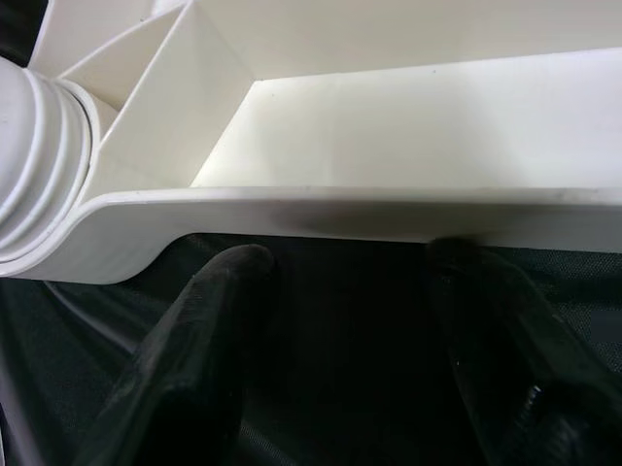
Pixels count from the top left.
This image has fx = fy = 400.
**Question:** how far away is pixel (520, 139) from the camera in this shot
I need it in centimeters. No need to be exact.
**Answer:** 11 cm.

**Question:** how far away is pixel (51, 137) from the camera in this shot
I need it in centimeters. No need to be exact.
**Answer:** 11 cm.

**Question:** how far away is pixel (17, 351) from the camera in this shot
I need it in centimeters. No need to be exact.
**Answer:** 16 cm.

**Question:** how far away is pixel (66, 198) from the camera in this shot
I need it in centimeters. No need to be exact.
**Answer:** 11 cm.

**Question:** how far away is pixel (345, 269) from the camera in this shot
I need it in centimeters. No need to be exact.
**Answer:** 11 cm.

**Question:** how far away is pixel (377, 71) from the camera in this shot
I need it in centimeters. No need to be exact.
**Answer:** 14 cm.

